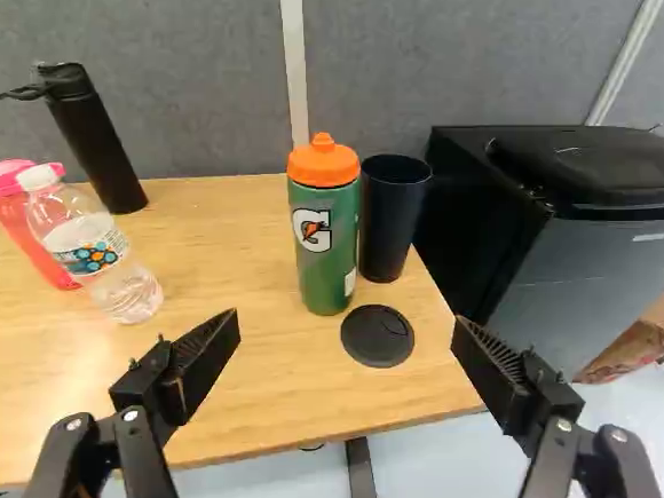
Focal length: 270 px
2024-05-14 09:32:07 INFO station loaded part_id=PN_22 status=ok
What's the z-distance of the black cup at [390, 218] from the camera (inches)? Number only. 13
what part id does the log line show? the log line shows part id PN_22.
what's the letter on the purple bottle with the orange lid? the bottle's green, and it's a g
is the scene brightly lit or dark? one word bright
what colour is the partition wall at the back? grey
